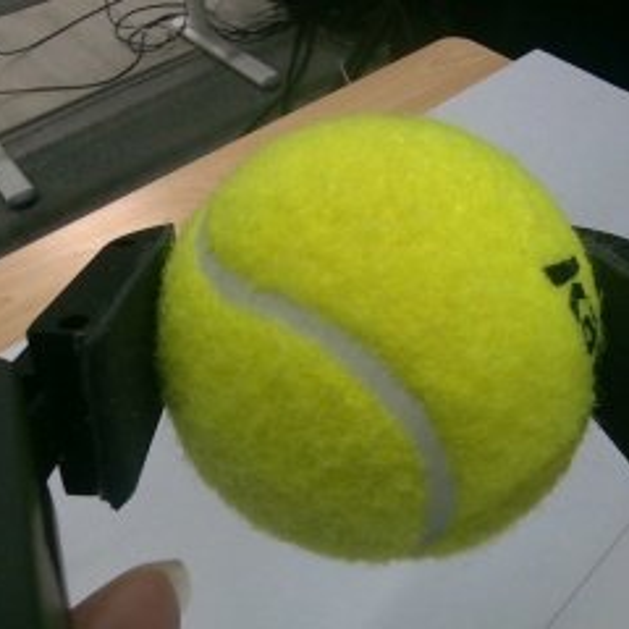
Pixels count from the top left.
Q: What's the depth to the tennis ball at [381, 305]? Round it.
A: 7 cm
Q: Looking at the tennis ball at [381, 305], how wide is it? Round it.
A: 7 cm
